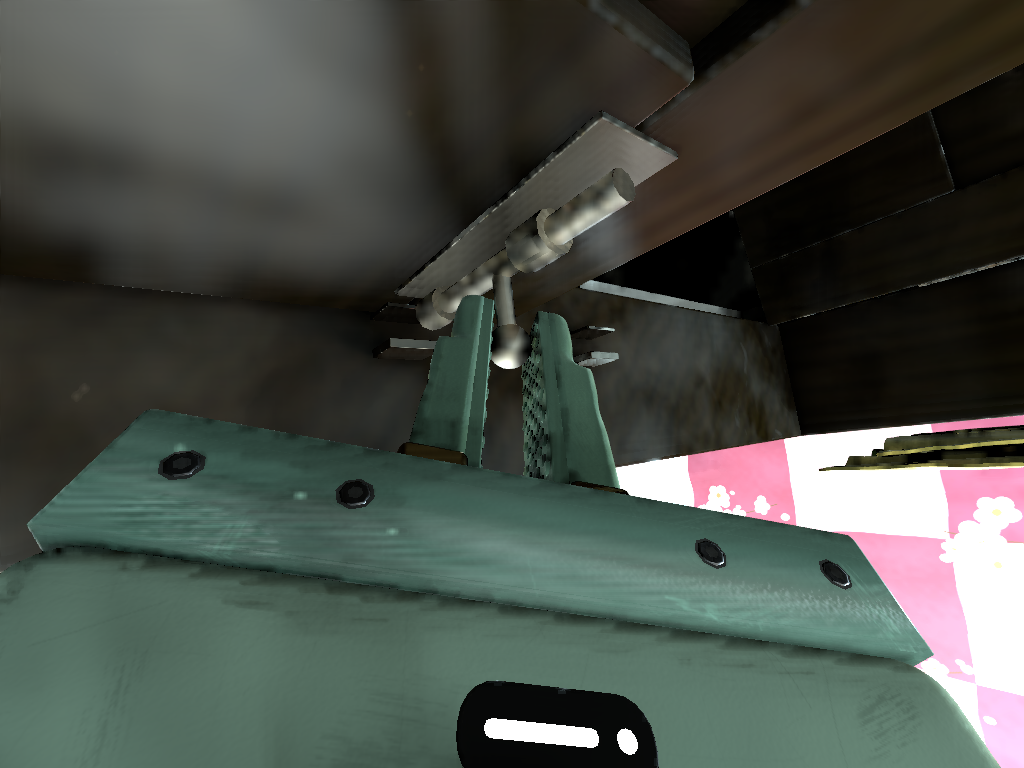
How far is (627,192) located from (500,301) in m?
0.050

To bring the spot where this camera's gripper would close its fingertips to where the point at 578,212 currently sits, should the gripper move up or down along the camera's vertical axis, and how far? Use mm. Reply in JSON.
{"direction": "up", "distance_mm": 25}

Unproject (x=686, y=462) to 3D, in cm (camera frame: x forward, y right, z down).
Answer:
(169.2, 65.1, 29.3)

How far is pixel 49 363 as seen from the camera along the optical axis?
0.451 ft

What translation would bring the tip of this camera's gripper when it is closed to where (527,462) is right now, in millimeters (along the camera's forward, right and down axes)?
(-38, 5, 38)

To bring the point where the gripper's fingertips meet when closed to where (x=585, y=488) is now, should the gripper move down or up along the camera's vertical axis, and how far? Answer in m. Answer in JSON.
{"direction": "down", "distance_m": 0.034}

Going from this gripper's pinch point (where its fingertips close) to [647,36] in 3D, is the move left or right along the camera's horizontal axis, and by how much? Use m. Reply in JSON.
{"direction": "right", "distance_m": 0.025}

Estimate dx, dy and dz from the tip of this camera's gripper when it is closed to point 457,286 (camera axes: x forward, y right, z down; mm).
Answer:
(7, -18, -16)

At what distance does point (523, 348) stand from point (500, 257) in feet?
0.095

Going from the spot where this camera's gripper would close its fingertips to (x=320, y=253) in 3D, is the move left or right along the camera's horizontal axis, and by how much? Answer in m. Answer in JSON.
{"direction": "left", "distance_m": 0.058}

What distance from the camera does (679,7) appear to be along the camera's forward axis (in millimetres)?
82

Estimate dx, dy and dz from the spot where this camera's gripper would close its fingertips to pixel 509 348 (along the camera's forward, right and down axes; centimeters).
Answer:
(-1.7, 0.0, 0.7)

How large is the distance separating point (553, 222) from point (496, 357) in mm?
42

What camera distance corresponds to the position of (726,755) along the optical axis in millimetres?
44

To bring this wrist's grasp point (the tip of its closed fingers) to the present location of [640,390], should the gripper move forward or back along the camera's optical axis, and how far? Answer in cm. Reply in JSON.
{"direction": "forward", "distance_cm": 16.1}

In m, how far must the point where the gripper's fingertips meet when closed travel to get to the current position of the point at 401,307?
0.062

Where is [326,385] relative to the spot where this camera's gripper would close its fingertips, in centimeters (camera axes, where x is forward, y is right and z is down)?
(3.4, -7.5, 1.9)

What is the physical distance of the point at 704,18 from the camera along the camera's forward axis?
0.279 feet

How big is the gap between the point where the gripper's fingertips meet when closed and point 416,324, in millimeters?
79

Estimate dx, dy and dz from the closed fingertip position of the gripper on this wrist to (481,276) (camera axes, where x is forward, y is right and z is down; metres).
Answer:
(-0.005, -0.009, -0.017)
